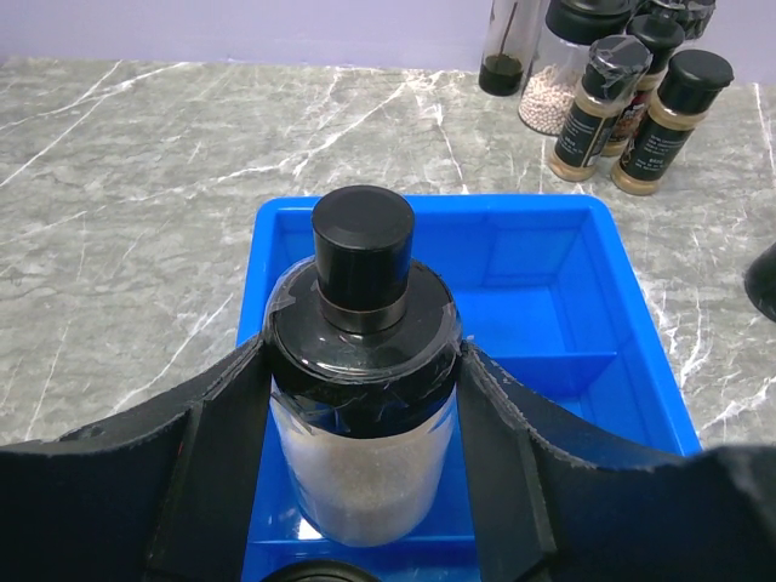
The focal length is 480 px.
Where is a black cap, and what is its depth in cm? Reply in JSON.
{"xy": [699, 73], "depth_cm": 31.3}
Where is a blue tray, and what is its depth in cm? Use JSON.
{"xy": [535, 267], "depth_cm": 31.3}
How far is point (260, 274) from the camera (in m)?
0.239
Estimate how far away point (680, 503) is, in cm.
4.1
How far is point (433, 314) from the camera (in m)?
0.133
